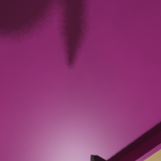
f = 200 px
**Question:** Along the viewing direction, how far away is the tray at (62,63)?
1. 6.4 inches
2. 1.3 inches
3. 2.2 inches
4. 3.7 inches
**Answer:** 1

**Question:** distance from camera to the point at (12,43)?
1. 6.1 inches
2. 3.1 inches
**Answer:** 1

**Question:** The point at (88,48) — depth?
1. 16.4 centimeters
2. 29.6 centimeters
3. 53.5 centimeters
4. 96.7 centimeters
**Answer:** 1

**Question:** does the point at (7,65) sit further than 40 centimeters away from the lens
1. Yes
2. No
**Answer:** 2

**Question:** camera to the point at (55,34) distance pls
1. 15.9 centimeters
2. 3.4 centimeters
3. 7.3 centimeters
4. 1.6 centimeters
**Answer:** 1

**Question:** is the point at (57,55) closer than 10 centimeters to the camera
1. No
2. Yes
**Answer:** 1

